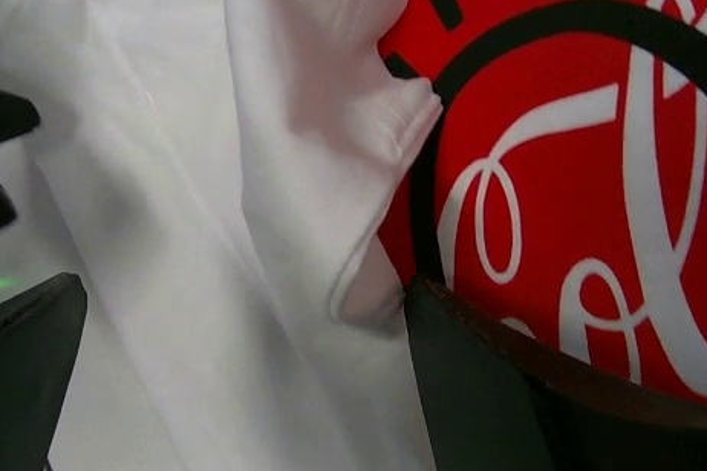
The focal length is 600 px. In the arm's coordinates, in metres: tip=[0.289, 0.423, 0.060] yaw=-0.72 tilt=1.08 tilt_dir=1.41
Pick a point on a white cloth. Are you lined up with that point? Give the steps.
White cloth: at (224, 149)
Where the gripper would land, going straight down: (343, 276)
Offset right in the picture ≈ -0.051 m
Offset up in the picture ≈ 0.040 m
Picture right, in the arm's axes = (cos(yaw), sin(yaw)) = (cos(-0.72), sin(-0.72)) = (0.752, -0.659)
Picture up, in the arm's axes = (-sin(yaw), cos(yaw)) = (0.659, 0.752)
Move = offset right * picture right + offset up * picture up = -0.051 * (0.752, -0.659) + 0.040 * (0.659, 0.752) = (-0.012, 0.064) m
Target = tip + move = (0.289, 0.423) + (-0.012, 0.064) = (0.277, 0.487) m
Distance to move = sqrt((-0.012)^2 + 0.064^2) = 0.065 m
Lined up (within 0.02 m)? 0.065 >= 0.02, so no
